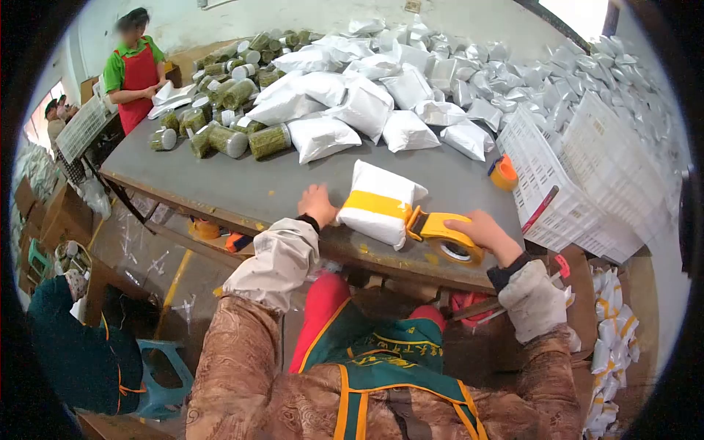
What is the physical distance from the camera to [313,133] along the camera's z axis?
1.987ft

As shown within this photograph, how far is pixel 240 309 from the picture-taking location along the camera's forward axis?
0.252 meters

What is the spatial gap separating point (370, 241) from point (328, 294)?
0.233 meters

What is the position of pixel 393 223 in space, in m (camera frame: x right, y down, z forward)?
(0.083, 0.005, 0.466)

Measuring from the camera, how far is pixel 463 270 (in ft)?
1.691

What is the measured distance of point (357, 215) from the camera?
18.57 inches

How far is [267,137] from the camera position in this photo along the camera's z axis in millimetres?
608

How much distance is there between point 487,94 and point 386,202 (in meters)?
1.067

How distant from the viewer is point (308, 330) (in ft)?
1.794

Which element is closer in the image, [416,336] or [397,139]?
[416,336]

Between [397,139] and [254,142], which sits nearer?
[254,142]

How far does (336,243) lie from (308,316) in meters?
0.246

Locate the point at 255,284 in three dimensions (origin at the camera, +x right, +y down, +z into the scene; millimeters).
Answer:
(-139, 90, 286)

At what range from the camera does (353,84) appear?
0.618m

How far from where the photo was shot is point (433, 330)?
1.986 feet

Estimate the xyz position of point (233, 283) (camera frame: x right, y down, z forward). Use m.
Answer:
(-0.175, 0.091, 0.283)

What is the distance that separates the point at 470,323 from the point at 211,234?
4.556 feet

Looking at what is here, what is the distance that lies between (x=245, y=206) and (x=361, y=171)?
13.52 inches

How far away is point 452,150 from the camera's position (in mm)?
766

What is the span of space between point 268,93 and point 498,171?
0.866 meters
